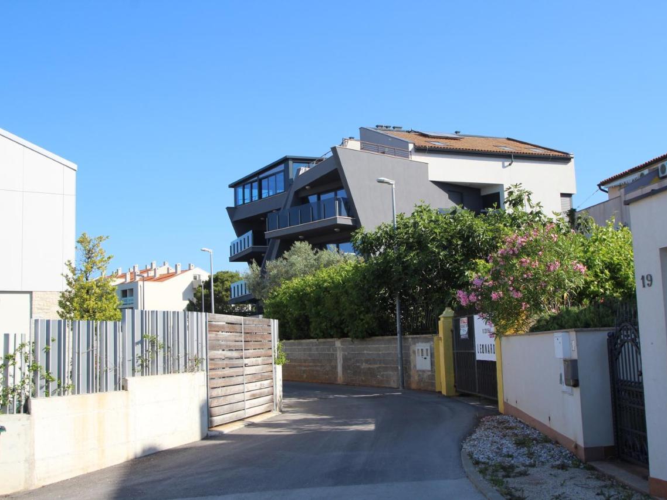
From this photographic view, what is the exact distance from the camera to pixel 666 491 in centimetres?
677

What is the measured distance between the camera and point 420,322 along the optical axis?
24.7m

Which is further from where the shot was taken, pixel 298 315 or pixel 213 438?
pixel 298 315

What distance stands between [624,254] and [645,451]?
8926 mm

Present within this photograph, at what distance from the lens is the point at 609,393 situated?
29.6 feet

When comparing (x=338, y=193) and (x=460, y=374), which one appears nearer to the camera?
(x=460, y=374)

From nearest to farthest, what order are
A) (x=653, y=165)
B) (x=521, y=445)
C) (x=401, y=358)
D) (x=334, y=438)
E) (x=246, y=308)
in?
(x=521, y=445)
(x=334, y=438)
(x=401, y=358)
(x=653, y=165)
(x=246, y=308)

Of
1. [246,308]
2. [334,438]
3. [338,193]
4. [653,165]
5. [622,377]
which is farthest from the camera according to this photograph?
[246,308]

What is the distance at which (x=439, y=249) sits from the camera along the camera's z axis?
73.1ft

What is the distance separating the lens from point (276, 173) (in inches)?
1992

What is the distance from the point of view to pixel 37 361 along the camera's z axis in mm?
9059

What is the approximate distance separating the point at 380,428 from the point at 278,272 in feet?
91.1

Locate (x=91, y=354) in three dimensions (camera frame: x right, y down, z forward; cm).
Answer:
(-352, 152, 1000)

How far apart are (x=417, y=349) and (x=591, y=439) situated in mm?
14405

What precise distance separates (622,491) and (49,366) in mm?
7157

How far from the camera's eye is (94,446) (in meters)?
9.75

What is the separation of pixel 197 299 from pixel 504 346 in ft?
222

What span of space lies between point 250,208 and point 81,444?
4392 centimetres

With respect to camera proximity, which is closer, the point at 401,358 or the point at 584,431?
the point at 584,431

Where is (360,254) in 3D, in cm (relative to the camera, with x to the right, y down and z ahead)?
(99, 15, 2545)

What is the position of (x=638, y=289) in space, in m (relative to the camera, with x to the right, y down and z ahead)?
(3.18, 0.41, 7.30)

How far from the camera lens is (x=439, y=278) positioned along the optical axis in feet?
75.3

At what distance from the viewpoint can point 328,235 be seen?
42784 mm
